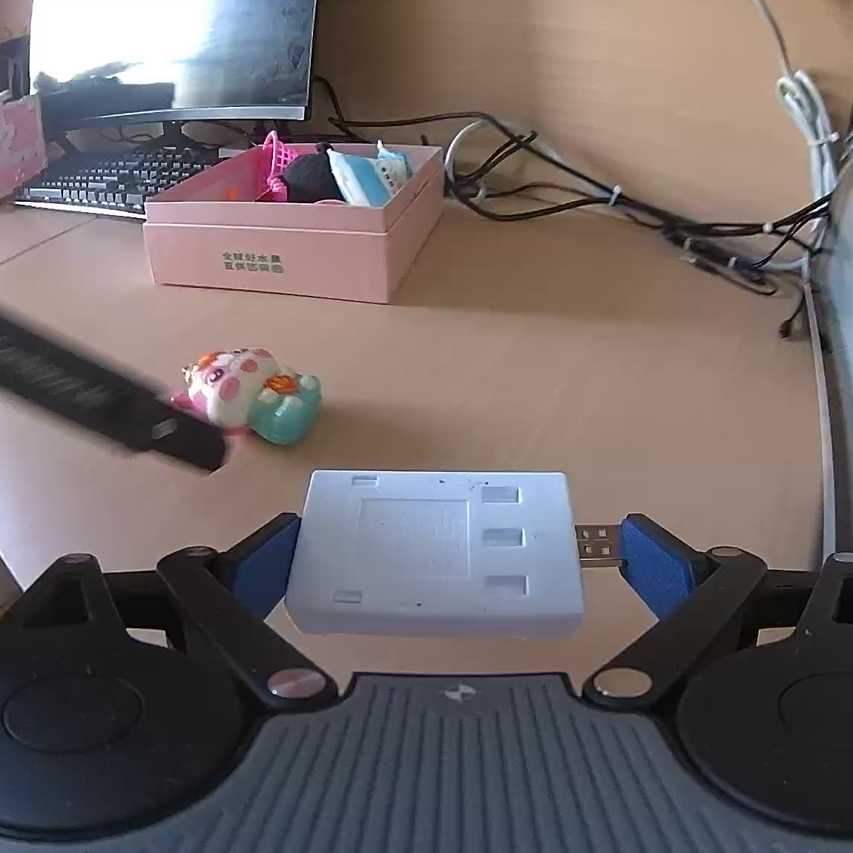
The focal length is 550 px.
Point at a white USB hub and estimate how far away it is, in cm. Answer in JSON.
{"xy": [437, 557], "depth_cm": 12.4}
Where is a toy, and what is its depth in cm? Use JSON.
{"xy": [245, 394], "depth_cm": 23.8}
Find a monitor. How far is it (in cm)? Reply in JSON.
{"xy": [178, 15], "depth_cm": 50.5}
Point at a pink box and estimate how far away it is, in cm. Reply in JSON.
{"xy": [274, 260], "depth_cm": 36.0}
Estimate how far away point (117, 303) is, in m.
0.37
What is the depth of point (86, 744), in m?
0.04
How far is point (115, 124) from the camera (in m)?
0.64
